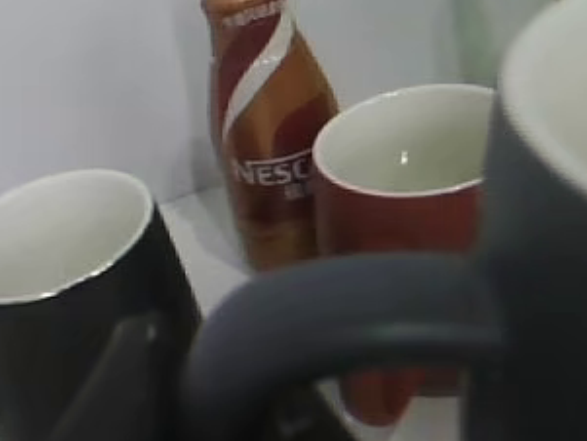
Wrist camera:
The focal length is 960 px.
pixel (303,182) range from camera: 0.399 m
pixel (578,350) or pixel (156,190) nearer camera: Pixel (578,350)
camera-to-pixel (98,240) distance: 0.366 m
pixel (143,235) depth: 0.326 m
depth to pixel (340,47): 0.503 m
